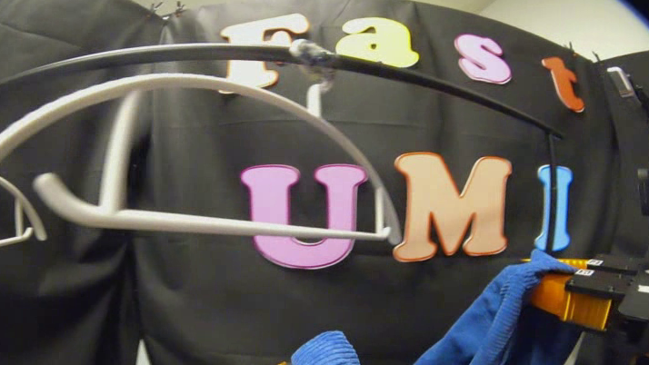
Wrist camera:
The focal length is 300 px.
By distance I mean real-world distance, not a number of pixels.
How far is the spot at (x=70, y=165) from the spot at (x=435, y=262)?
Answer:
Approximately 96.1 centimetres
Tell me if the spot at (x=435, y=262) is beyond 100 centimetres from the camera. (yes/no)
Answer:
No
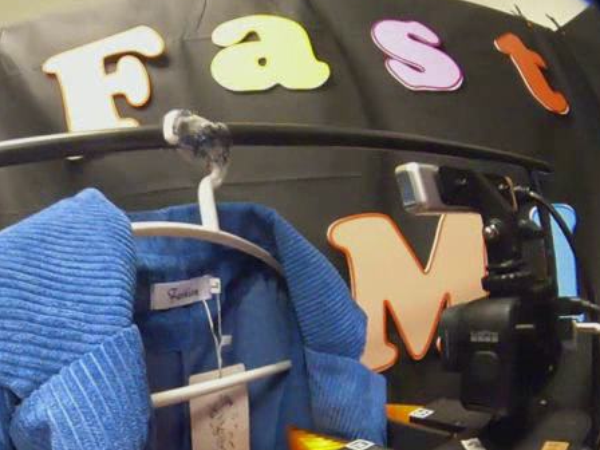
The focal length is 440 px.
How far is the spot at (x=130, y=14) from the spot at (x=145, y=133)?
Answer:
Approximately 86.0 centimetres
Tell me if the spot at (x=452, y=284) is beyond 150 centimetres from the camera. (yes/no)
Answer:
No
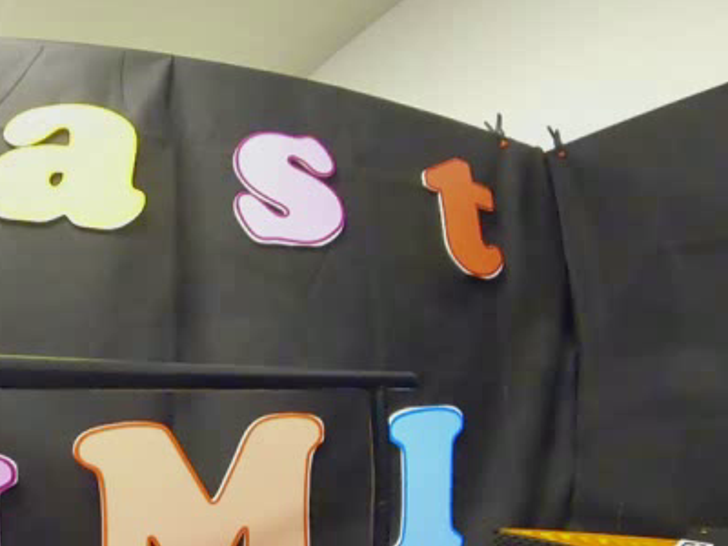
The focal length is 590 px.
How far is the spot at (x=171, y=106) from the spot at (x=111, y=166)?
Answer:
Approximately 18.4 centimetres
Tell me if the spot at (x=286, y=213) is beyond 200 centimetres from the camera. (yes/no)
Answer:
No
